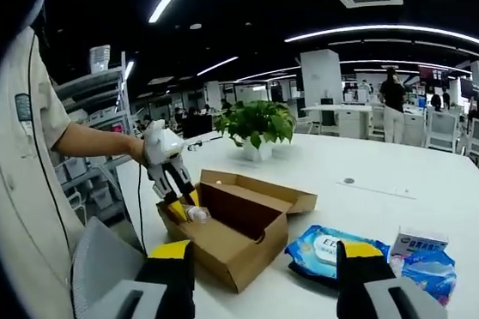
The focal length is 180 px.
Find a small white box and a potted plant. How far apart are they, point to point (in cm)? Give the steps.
Small white box: at (411, 240), depth ~ 22.5 cm
Potted plant: at (255, 124), depth ~ 76.9 cm
Difference in the image plane ~ 43.5 cm
Depth difference = 76.9 - 22.5 = 54.4 cm
Distance = sqrt(difference in the image plane**2 + depth difference**2) = sqrt(43.5**2 + 54.4**2) = 69.7 cm
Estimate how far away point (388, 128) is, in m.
2.242
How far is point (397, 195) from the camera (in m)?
0.439
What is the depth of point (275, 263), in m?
0.315
